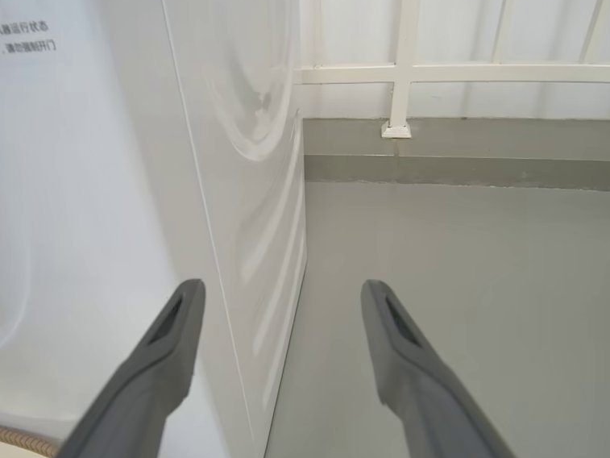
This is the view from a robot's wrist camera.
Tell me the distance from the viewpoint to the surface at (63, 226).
Around 190 mm.
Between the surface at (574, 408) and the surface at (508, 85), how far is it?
Around 888 mm.
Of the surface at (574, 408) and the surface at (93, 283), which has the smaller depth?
The surface at (93, 283).
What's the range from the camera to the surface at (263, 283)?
Around 400 mm.
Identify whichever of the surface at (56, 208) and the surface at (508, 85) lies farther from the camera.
The surface at (508, 85).
